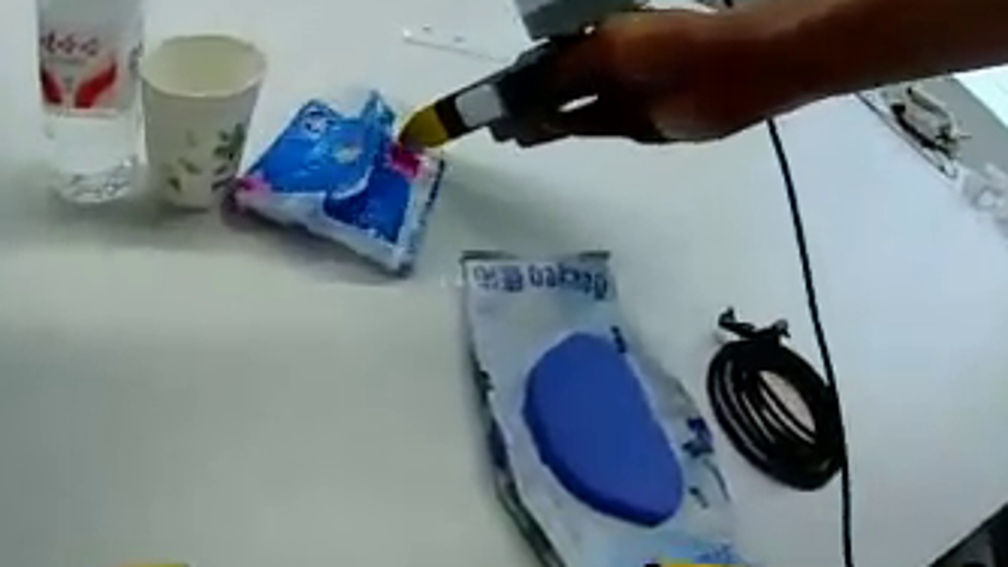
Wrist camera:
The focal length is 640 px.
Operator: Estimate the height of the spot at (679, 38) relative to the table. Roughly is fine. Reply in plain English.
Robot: Its height is 164 mm.
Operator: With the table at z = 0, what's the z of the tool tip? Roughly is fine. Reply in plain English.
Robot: I'd estimate 114 mm.
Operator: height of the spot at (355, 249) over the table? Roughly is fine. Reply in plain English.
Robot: Its height is 0 mm.
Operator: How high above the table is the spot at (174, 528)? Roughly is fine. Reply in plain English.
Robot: Its height is 0 mm.
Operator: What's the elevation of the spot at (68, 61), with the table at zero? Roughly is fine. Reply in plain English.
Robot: It's 91 mm up.
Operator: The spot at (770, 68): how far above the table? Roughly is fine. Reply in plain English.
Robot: Its height is 175 mm.
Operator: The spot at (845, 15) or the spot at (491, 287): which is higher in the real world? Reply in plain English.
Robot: The spot at (845, 15) is higher.
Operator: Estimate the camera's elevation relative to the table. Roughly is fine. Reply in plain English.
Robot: The camera is at 233 mm.
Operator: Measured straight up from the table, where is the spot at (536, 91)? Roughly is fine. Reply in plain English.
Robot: Its height is 100 mm.
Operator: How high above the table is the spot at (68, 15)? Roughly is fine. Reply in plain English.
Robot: It's 113 mm up.
